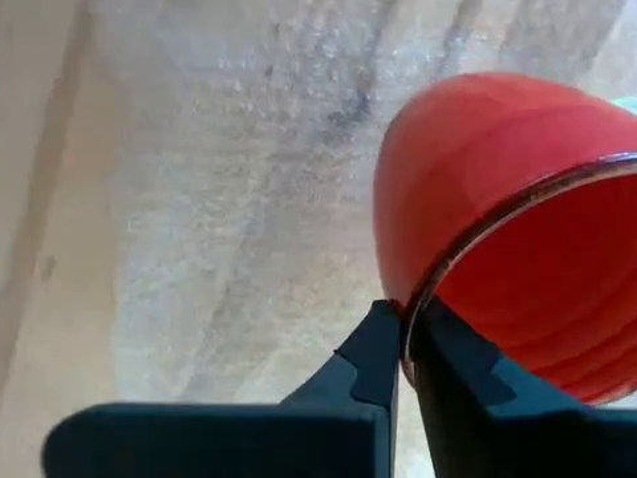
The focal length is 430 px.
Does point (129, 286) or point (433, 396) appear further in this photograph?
point (129, 286)

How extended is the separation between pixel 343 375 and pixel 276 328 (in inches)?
7.08

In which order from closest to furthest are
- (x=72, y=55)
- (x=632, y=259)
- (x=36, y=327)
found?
(x=632, y=259) < (x=72, y=55) < (x=36, y=327)

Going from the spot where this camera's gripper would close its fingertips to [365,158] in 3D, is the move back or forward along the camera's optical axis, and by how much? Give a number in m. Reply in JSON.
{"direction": "forward", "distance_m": 0.106}

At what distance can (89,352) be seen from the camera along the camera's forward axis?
24.8cm

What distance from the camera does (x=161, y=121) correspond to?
213mm

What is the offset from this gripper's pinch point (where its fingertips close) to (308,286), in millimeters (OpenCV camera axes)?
(-24, 5, 125)

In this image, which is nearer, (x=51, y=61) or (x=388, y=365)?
(x=388, y=365)

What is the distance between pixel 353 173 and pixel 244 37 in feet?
0.264

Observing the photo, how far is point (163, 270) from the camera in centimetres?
23.4

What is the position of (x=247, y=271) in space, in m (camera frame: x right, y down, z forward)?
(-0.037, 0.017, 0.232)

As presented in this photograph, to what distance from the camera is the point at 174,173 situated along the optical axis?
0.220 metres

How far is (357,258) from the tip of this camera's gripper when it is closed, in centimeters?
12.0

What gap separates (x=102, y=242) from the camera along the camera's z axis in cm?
23.0

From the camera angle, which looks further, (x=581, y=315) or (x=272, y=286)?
(x=272, y=286)

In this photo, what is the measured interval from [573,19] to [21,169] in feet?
0.906

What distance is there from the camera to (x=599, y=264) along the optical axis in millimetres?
132

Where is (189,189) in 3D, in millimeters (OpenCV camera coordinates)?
(-65, -25, 222)

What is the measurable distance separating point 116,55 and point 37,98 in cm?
4.4

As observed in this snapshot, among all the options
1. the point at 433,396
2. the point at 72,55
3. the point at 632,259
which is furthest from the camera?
the point at 72,55

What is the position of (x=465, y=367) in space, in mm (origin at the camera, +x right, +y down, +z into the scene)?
(23, 20, 66)

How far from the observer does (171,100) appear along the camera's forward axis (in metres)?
0.211

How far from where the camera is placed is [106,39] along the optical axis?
0.670ft

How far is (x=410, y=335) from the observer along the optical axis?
0.259 feet

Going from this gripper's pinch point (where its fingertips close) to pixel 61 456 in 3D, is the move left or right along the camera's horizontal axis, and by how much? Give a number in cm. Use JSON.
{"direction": "left", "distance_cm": 4.0}

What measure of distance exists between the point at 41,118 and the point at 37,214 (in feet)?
0.157

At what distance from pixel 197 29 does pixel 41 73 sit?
0.249ft
